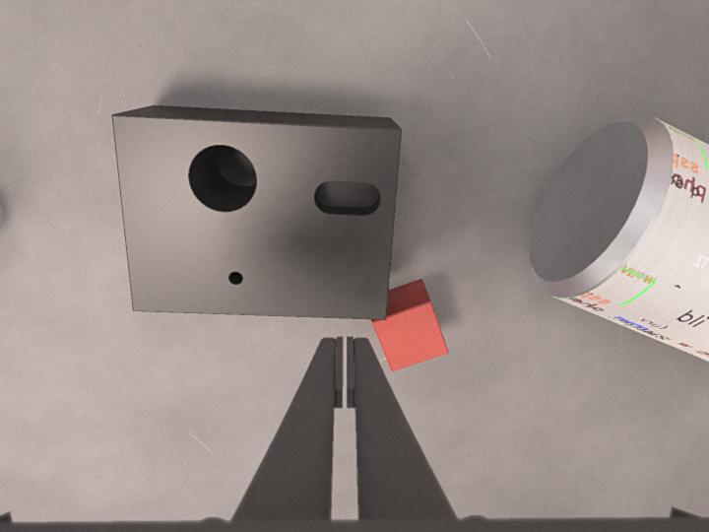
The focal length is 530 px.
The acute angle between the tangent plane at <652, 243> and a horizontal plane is 1 deg.
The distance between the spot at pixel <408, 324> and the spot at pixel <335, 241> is 5 cm.
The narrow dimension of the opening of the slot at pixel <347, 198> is 1 cm.
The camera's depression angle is 69 deg.
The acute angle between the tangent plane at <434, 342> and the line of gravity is 90 deg.
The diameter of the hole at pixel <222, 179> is 2 cm.
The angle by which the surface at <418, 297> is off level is 90 deg.
